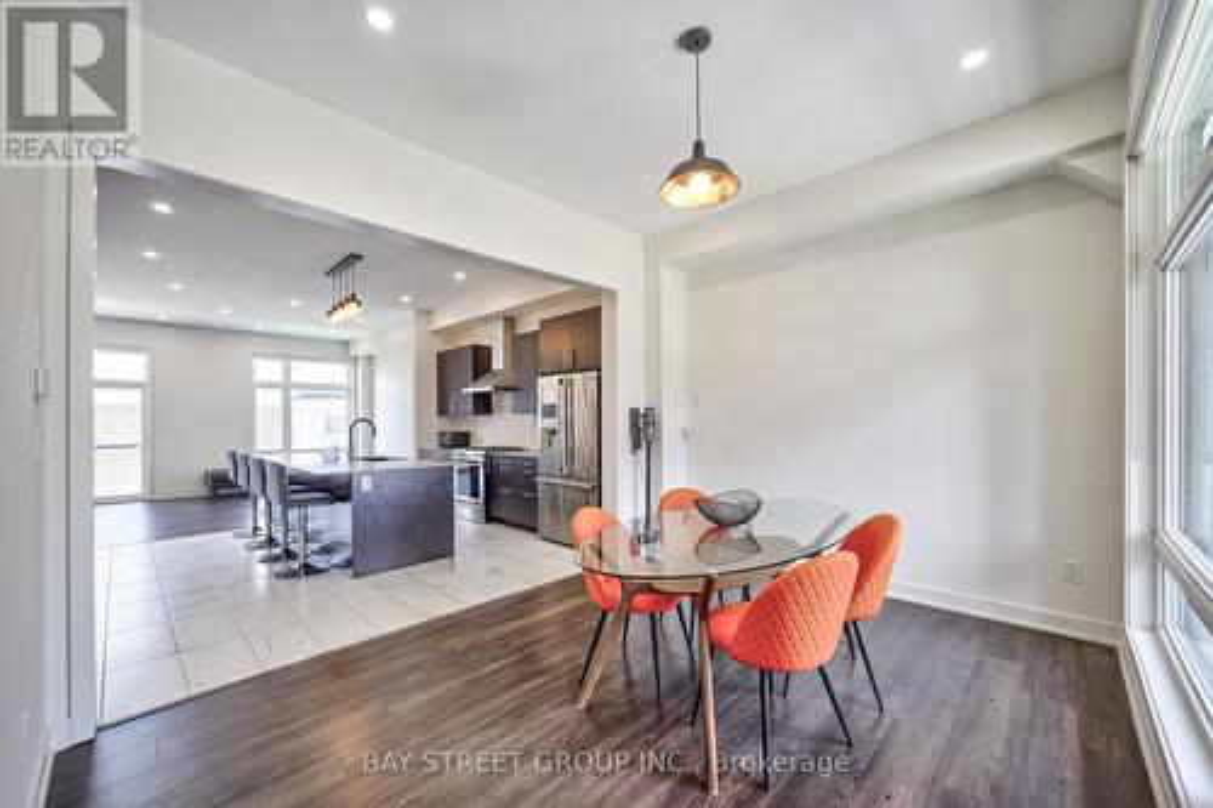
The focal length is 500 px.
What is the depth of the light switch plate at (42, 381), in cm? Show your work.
Edges: (41, 365), (41, 401)
Physical size ~ 13.1 cm
Apparent size = 401 - 365 = 36 px
Depth = focal length * physical size / apparent size = 500 * 13.1 / 36 = 181.9 cm
